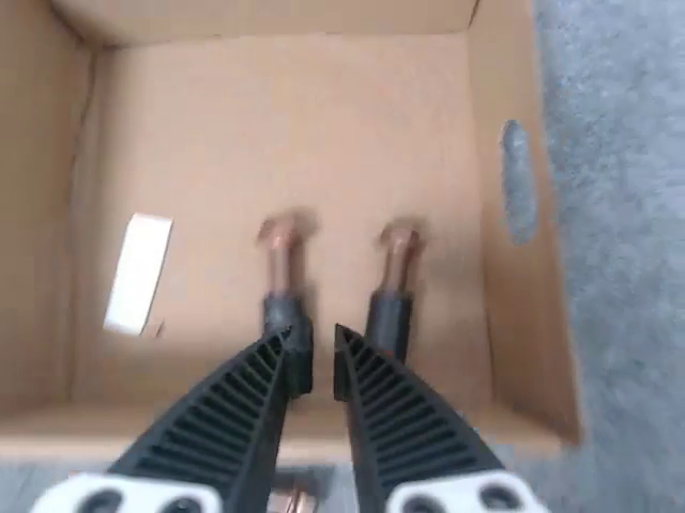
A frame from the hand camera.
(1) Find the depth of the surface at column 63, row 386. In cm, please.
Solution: 20.1
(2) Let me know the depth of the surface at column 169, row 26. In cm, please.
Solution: 22.2
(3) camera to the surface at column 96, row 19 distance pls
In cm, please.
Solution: 20.9
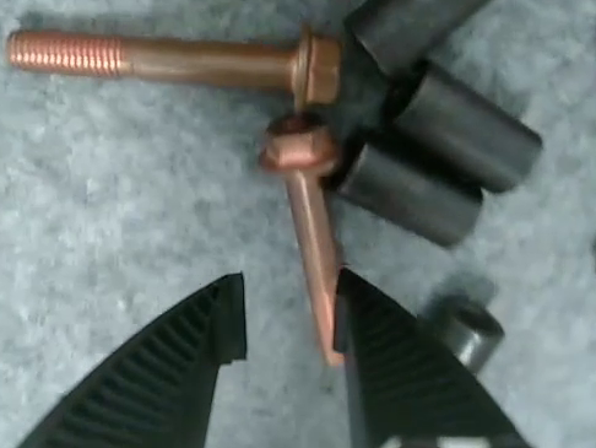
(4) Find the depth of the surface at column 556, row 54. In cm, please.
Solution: 13.4
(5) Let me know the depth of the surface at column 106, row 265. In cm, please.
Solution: 15.3
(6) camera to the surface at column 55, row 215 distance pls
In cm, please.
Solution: 14.6
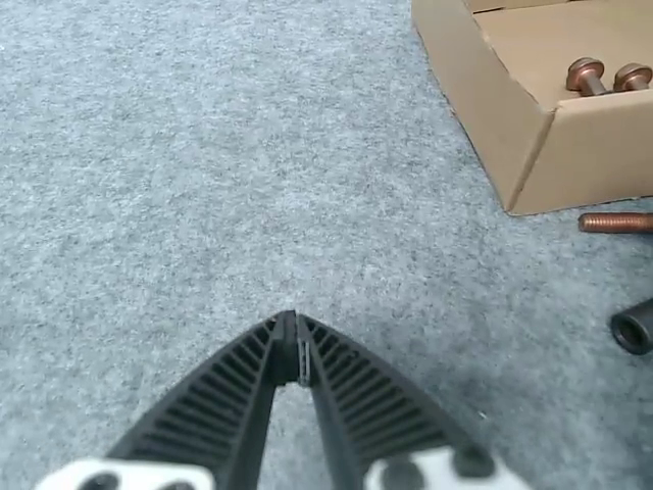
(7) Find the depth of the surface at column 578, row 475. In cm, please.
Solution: 16.6
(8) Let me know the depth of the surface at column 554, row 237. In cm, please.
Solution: 22.4
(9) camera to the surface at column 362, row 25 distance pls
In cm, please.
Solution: 33.3
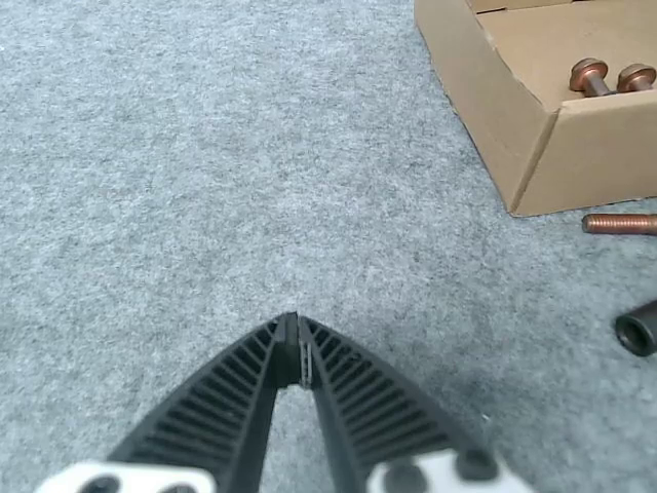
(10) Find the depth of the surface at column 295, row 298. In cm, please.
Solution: 20.9
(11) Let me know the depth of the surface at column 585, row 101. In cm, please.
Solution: 18.3
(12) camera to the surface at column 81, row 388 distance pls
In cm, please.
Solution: 18.9
